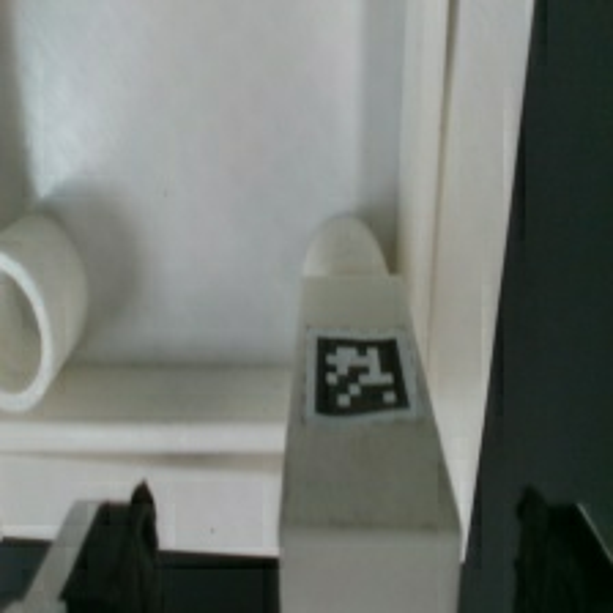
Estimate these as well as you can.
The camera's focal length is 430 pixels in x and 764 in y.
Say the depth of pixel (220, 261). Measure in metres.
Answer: 0.166 metres
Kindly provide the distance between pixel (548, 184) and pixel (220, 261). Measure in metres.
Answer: 0.125 metres
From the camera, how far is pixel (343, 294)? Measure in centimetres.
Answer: 12.4 centimetres
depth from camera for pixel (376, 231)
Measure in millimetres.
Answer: 164 millimetres
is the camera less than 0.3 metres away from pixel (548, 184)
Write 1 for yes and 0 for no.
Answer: 1
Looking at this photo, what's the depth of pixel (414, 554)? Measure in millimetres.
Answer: 76 millimetres
